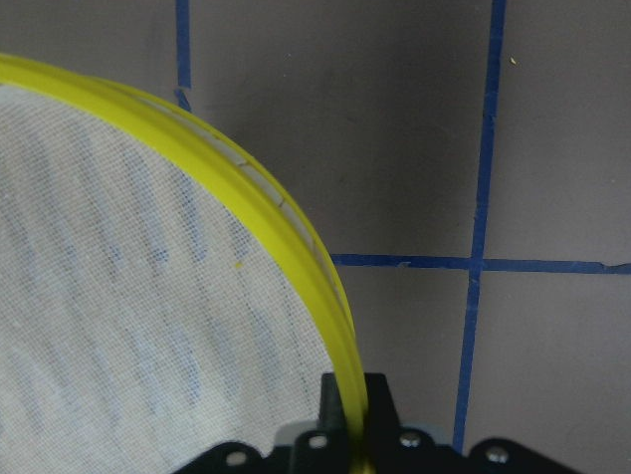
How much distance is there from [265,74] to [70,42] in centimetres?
15.2

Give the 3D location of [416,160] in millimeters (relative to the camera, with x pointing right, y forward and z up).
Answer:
(80, 365, 60)

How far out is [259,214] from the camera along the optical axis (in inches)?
4.73

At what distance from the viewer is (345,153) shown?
0.36 meters

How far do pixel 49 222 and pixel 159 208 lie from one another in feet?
0.13

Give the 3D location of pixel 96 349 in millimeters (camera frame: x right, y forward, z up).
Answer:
(-85, 180, -43)

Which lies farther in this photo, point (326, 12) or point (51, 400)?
point (326, 12)

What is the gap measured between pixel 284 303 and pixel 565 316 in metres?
0.32

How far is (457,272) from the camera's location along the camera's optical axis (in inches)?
15.07

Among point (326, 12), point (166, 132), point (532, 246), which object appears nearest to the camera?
point (166, 132)

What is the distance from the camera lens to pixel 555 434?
0.41m

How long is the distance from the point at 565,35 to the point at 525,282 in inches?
7.57

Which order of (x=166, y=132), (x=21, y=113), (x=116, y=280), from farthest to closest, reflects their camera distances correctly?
(x=116, y=280)
(x=21, y=113)
(x=166, y=132)

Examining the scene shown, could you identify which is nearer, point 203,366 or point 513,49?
point 203,366

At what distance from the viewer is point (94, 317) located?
176mm

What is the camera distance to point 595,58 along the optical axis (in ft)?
1.13

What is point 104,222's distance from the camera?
164 millimetres

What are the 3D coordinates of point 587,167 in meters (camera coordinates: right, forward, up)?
(0.214, 0.361, 0.054)

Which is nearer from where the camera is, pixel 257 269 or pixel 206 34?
pixel 257 269

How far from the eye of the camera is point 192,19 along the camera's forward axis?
1.142 feet

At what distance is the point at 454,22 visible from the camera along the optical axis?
342 millimetres

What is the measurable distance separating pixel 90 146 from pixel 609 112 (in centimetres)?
36.6

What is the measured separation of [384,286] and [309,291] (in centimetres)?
26.9
